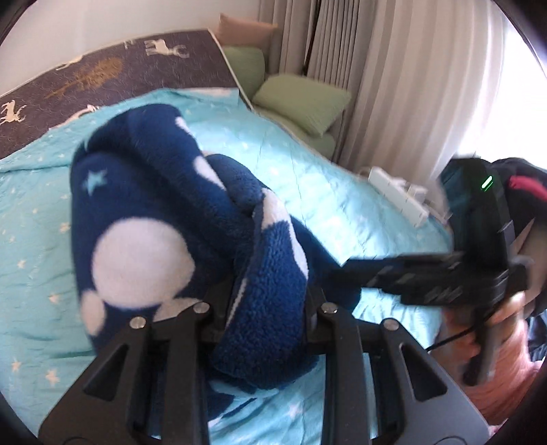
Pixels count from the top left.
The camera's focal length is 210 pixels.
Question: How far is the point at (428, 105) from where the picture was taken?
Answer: The camera is 25.2in from the point at (428, 105).

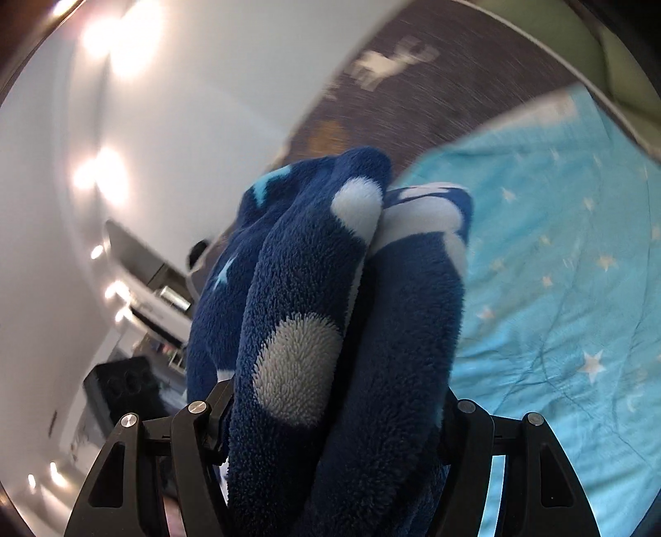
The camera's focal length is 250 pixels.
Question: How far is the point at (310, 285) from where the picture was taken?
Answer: The camera is 2.8in from the point at (310, 285).

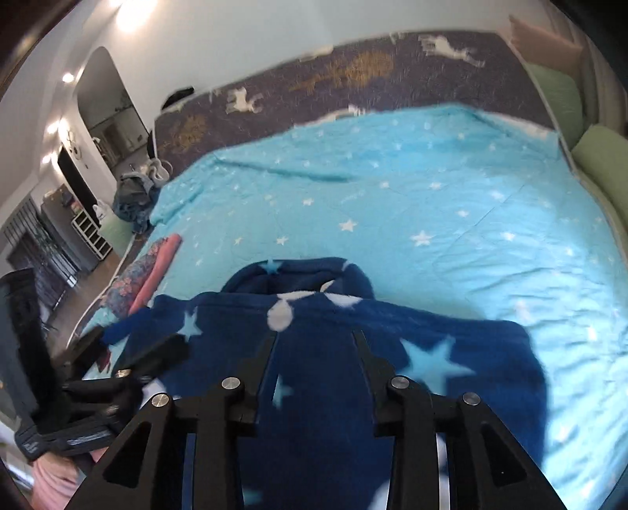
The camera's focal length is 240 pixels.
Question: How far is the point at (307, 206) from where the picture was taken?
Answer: The camera is 16.6in from the point at (307, 206).

